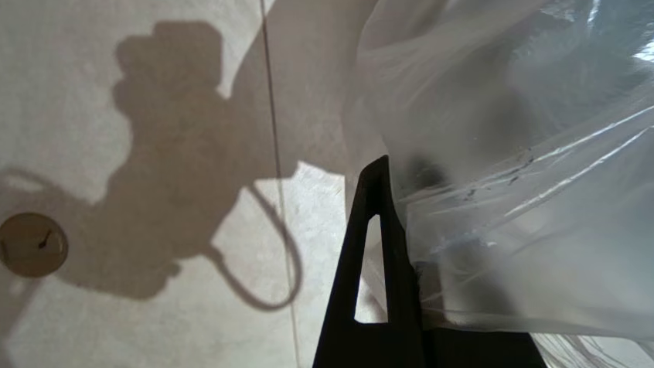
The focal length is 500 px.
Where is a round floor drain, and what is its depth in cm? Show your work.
Location: (31, 245)
Opposite edges: (6, 219), (57, 270)
Size in the image = sqrt((57 - 6)^2 + (270 - 219)^2) = 72 px
Physical size ≈ 6.1 cm
Distance = focal length * physical size / size in the image = 500 * 6.1 / 72 = 42.4 cm
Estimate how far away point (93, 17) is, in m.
0.43
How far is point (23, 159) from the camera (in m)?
0.44
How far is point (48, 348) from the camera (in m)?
0.47
